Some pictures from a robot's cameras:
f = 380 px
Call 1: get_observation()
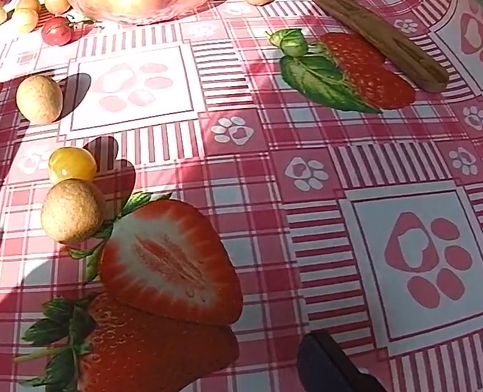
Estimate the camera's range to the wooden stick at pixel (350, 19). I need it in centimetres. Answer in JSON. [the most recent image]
{"answer_cm": 24.1}
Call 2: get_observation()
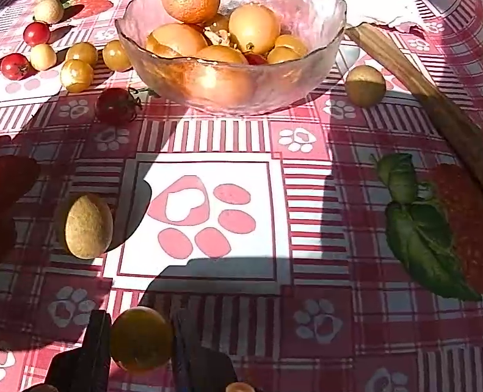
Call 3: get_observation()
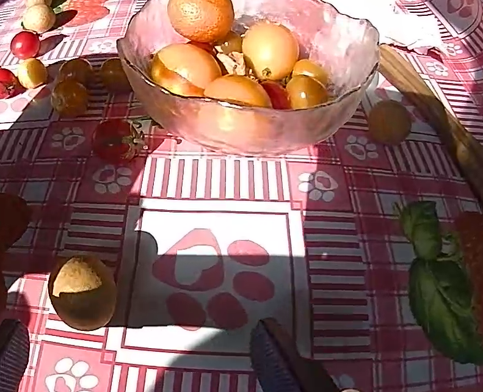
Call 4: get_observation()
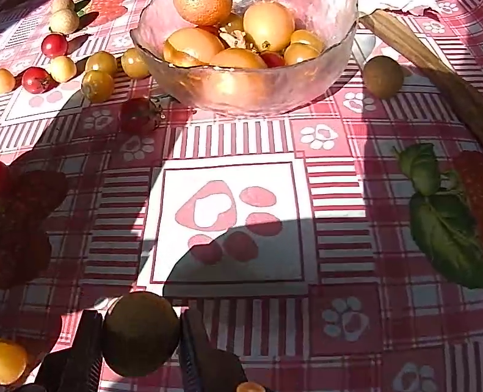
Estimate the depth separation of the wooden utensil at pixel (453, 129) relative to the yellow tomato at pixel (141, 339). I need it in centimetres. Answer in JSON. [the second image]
{"answer_cm": 10.6}
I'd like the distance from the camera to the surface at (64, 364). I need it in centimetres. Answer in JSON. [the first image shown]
{"answer_cm": 11.6}
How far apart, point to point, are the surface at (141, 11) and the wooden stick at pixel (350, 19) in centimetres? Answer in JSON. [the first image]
{"answer_cm": 14.4}
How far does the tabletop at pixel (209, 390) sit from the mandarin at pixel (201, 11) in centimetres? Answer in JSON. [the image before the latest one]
{"answer_cm": 17.7}
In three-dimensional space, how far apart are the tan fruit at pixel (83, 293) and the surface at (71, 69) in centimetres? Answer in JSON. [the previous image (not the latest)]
{"answer_cm": 14.2}
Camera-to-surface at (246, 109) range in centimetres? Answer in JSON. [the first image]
{"answer_cm": 19.0}
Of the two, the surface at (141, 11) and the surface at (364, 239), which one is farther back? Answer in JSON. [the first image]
{"answer": "surface at (141, 11)"}
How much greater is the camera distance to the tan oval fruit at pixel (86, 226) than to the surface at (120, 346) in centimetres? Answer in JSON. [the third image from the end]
{"answer_cm": 3.7}
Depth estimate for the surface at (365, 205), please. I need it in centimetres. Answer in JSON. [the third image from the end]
{"answer_cm": 17.4}
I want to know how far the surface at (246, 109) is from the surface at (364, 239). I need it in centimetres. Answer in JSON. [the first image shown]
{"answer_cm": 8.7}
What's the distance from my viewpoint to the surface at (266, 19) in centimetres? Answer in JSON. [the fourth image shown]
{"answer_cm": 21.5}
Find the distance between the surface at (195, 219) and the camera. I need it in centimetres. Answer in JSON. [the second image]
{"answer_cm": 16.5}
